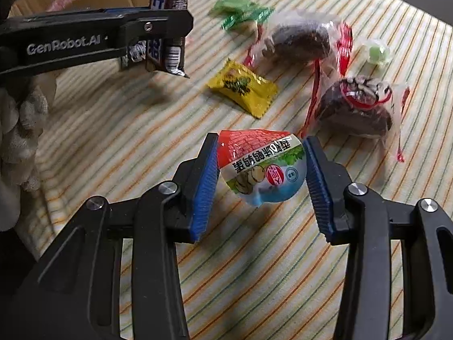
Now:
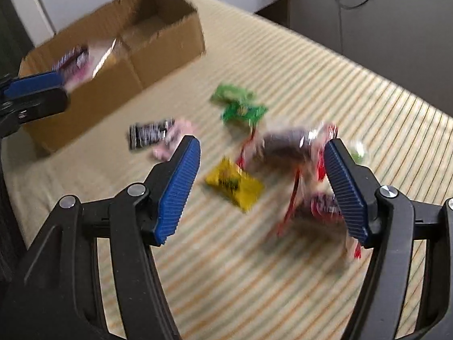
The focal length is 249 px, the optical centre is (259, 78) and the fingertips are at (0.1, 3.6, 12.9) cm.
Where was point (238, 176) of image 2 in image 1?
[247, 75]
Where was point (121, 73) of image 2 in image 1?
out of view
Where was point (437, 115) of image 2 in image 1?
[448, 28]
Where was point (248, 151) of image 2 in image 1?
[256, 49]
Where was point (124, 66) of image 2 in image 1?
out of view
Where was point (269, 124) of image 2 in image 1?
[278, 17]
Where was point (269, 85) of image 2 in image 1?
out of view
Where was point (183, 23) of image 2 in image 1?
out of view
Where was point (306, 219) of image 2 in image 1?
[334, 119]
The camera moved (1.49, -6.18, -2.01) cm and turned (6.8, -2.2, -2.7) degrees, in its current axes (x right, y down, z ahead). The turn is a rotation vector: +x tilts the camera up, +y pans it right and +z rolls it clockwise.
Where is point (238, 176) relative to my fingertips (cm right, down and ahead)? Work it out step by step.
In image 1: (247, 75)
Lens distortion: too large to triangulate
Depth by eye ≈ 19.2 cm
Right of the camera ≈ -1.7 cm
Down from the camera ≈ 8.0 cm
Offset = (right, down, depth) − fingertips = (-1.7, 8.0, 19.2) − (0.1, 3.6, 12.9) = (-1.8, 4.4, 6.3) cm
Between the fingers? no
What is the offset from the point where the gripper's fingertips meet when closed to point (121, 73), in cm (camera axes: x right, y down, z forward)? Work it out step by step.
In image 1: out of view, so can't triangulate
Depth by eye ≈ 23.7 cm
Right of the camera ≈ -14.7 cm
Down from the camera ≈ -0.6 cm
Offset = (right, down, depth) − fingertips = (-14.7, -0.6, 23.7) − (0.1, 3.6, 12.9) = (-14.8, -4.2, 10.8) cm
Between the fingers? no
